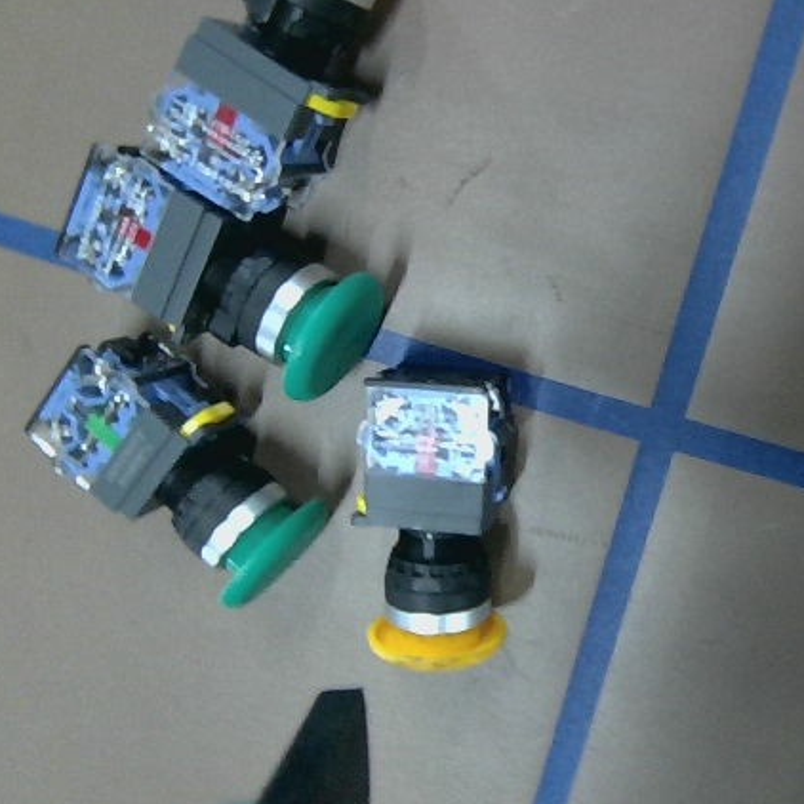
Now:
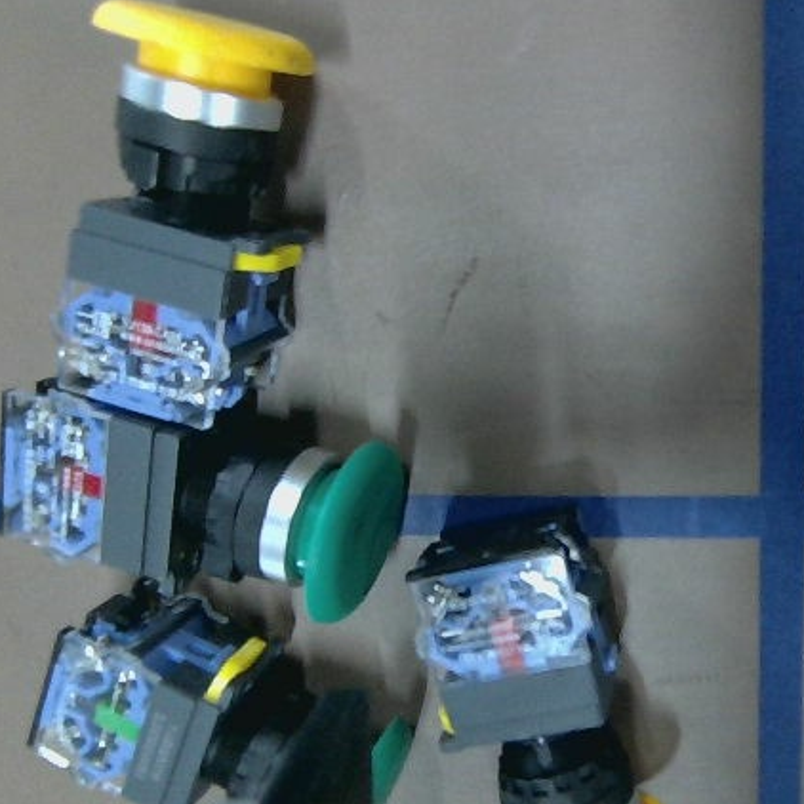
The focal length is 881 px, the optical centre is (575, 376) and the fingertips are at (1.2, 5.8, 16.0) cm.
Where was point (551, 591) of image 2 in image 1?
[471, 423]
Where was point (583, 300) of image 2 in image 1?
[561, 217]
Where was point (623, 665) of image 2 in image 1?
[507, 509]
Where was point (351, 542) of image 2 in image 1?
[331, 343]
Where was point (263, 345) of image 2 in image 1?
[304, 174]
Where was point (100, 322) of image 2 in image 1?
[188, 112]
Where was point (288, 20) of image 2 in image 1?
out of view
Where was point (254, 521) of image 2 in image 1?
[262, 302]
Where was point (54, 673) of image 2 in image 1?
[64, 377]
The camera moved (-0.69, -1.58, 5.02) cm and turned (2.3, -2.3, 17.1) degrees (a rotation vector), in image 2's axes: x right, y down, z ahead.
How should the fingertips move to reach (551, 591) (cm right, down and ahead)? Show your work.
Same point in image 1: (471, 423)
Lens distortion: small
With the camera's turn undone = (471, 423) rotated by (-2.3, 2.3, -17.1) degrees = (530, 481)
Shift in y = 481 - 591 = -110 px
Pixels from centre = 481 - 376 = 105 px
Depth = (focal length * move down - pixels from centre * move ahead) / shift = (881 * (-1.58) - 105 * 5.02) / (-110) = (-1391.98 - 527.1) / (-110) = -1919.08 / (-110) = 17.4 cm
Right of the camera = (x - centre x) * depth / focal length = (551 - 575) * 17.4 / 881 = -0.5 cm
Down from the camera = (y - centre y) * depth / focal length = (591 - 376) * 17.4 / 881 = 4.2 cm
From the fingertips = (right, down, depth) - fingertips = (-0.5, 4.2, 17.4) - (1.2, 5.8, 16.0) = (-1.7, -1.6, 1.4) cm
Would the fingertips close on that exact spot? no
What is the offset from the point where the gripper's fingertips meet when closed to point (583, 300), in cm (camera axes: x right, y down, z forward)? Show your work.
Same point in image 1: (561, 217)
Lens distortion: small
With the camera's turn undone = (561, 217) rotated by (-2.3, 2.3, -17.1) degrees = (555, 259)
Shift in y = 259 - 300 = -41 px
Pixels from centre = 259 - 376 = -117 px
Depth = (focal length * move down - pixels from centre * move ahead) / shift = (881 * (-1.58) - (-117) * 5.02) / (-41) = (-1391.98 - (-587.34)) / (-41) = -804.64 / (-41) = 19.6 cm
Right of the camera = (x - centre x) * depth / focal length = (583 - 575) * 19.6 / 881 = 0.2 cm
Down from the camera = (y - centre y) * depth / focal length = (300 - 376) * 19.6 / 881 = -1.7 cm
From the fingertips = (right, down, depth) - fingertips = (0.2, -1.7, 19.6) - (1.2, 5.8, 16.0) = (-1.0, -7.5, 3.6) cm
Would the fingertips close on that exact spot? no
